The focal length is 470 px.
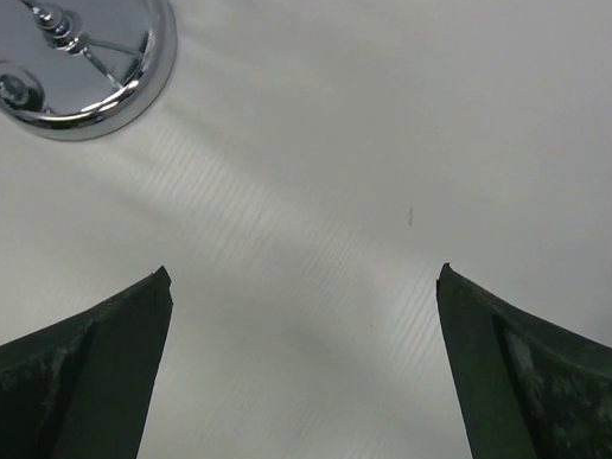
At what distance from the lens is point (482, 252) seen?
12.28 inches

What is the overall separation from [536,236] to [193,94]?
0.262m

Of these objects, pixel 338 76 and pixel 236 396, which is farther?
pixel 338 76

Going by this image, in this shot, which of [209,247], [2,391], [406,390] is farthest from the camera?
[209,247]

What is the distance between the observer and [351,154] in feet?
1.072

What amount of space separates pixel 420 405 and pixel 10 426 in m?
0.271

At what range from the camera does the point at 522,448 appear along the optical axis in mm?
87

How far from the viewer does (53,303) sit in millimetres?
329

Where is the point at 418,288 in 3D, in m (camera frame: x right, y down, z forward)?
(0.076, 0.040, 0.312)

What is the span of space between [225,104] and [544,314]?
0.265 meters

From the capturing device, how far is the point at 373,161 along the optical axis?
325 mm

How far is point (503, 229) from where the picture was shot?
0.313m

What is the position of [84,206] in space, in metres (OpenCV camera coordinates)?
(-0.158, -0.016, 0.336)

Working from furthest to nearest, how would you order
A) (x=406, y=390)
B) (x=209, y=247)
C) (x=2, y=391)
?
(x=209, y=247) > (x=406, y=390) > (x=2, y=391)

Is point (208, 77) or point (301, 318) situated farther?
point (208, 77)

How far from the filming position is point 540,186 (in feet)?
1.032

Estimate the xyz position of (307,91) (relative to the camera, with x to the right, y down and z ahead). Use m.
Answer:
(0.001, -0.099, 0.335)

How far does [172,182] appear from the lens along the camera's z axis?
33.3 cm

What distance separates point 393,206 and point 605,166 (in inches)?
5.94

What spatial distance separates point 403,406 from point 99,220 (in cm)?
24.6

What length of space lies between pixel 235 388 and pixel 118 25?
0.265 metres

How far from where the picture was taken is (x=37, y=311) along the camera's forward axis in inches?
12.95

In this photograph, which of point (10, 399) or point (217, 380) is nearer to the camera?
point (10, 399)
